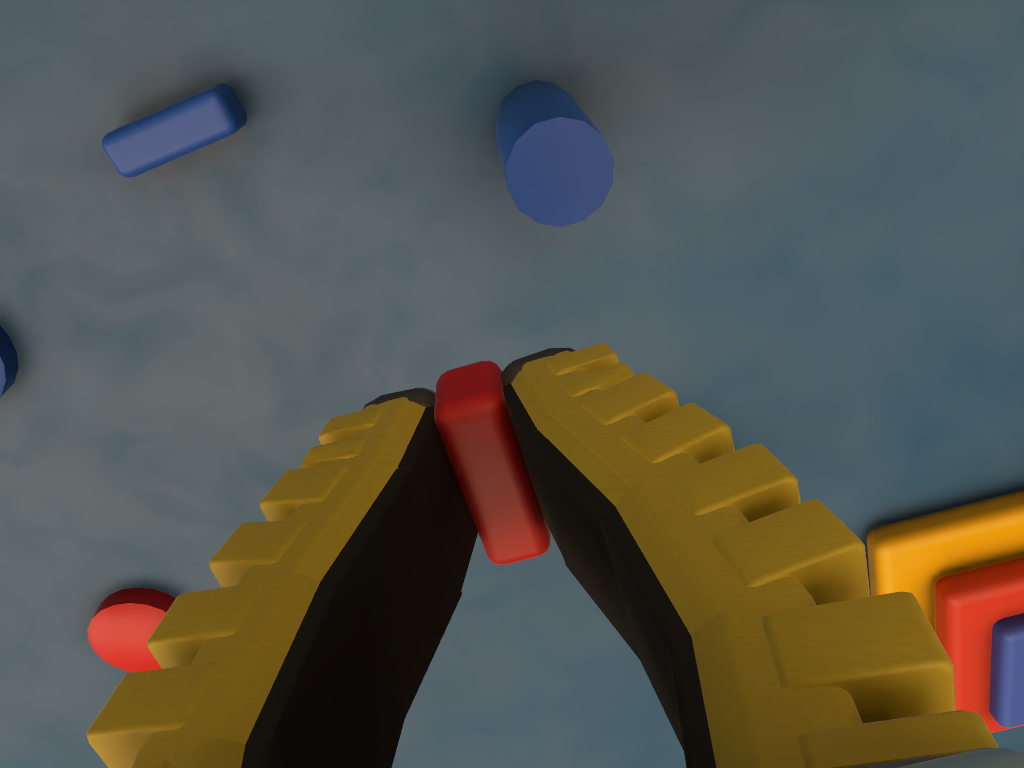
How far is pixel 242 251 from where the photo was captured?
23.4 centimetres

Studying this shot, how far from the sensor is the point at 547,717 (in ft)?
1.115

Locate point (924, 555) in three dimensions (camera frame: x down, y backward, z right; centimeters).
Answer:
(6.3, -28.9, 15.1)

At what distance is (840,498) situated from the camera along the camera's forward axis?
0.959 feet

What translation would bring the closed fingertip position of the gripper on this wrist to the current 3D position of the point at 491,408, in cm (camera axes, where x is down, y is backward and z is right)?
(-0.8, 1.4, 0.1)

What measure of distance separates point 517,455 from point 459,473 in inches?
0.40

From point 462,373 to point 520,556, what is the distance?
0.112 ft

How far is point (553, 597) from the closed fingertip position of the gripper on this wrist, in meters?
0.183

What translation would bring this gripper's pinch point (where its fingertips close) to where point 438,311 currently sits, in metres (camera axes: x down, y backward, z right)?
(-0.035, -0.107, -0.019)

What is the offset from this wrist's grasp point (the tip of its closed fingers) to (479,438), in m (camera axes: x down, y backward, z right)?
(-0.003, 0.012, -0.001)

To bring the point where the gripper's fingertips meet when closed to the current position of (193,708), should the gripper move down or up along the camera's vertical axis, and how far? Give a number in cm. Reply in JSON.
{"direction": "down", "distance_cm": 2.2}

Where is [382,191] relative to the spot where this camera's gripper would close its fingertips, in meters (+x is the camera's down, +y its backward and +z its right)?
(-0.067, -0.088, -0.033)

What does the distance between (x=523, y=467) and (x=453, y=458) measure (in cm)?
1.2

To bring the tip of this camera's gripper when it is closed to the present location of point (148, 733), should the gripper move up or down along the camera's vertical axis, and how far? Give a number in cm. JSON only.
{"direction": "down", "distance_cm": 2.4}

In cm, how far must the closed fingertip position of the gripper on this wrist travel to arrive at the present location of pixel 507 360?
11.8

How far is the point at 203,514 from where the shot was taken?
278 mm

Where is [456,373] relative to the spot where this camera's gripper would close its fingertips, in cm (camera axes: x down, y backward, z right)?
(-1.4, 0.5, -0.6)

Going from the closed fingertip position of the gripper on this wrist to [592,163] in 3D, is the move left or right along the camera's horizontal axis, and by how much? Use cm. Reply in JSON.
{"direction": "right", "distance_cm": 2.1}

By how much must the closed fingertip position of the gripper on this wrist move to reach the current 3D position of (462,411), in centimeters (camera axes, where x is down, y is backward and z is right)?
(-0.8, 1.4, -0.4)

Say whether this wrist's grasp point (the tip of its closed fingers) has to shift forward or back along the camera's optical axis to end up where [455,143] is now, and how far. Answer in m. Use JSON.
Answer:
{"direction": "forward", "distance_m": 0.083}
